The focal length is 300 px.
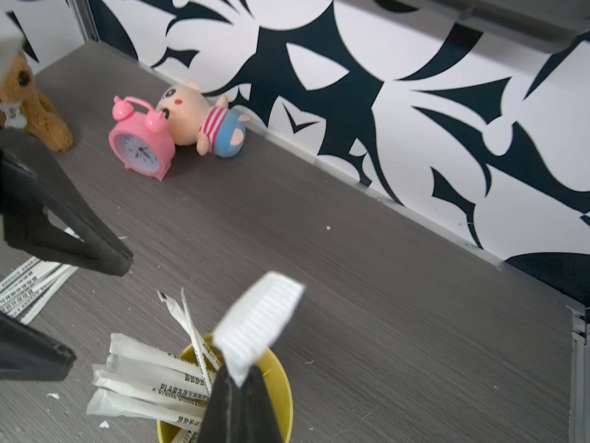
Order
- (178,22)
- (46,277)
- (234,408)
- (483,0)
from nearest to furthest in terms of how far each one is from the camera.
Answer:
1. (234,408)
2. (483,0)
3. (46,277)
4. (178,22)

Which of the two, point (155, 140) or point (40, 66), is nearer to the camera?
point (155, 140)

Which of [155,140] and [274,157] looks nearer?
[155,140]

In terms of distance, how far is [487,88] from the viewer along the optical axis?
43.2cm

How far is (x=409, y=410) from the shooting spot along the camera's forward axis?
0.437m

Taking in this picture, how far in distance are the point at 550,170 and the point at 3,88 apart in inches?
30.32

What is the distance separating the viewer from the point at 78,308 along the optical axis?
1.287 ft

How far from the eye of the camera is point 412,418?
0.433 metres

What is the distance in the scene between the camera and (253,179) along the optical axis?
0.562m

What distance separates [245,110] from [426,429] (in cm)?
58.1

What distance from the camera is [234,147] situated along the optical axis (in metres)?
0.527

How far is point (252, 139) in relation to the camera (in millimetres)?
609

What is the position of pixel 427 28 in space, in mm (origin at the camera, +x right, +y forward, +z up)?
(166, 414, 233)

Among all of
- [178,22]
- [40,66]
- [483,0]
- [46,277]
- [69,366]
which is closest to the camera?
[69,366]

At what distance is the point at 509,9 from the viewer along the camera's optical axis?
0.295 meters

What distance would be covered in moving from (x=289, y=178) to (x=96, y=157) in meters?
0.369

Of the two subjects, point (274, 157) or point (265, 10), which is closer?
point (265, 10)

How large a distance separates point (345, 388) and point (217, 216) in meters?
0.305

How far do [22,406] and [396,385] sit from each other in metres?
0.484

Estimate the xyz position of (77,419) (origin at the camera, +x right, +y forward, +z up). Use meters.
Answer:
(-0.268, 0.339, -0.227)

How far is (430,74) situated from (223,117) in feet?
1.053

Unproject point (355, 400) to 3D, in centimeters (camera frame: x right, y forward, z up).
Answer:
(7.5, 42.6, -22.0)

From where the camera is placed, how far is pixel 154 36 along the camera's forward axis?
60.5 centimetres
